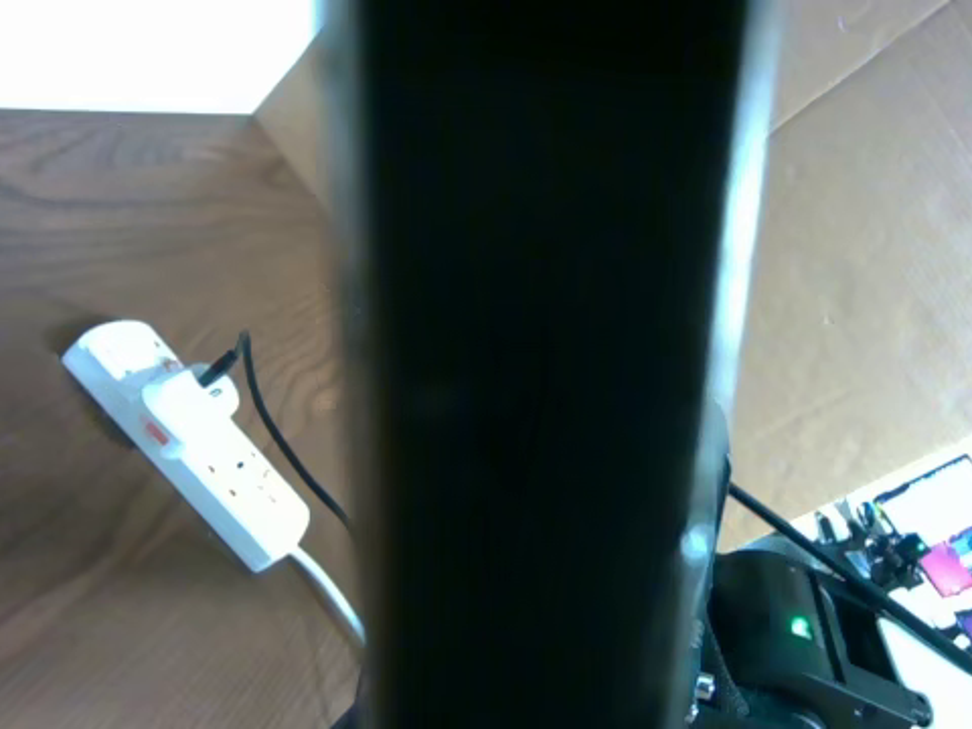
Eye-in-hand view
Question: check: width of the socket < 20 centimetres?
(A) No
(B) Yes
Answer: B

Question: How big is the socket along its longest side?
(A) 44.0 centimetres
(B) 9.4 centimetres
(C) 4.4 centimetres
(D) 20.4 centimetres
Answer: D

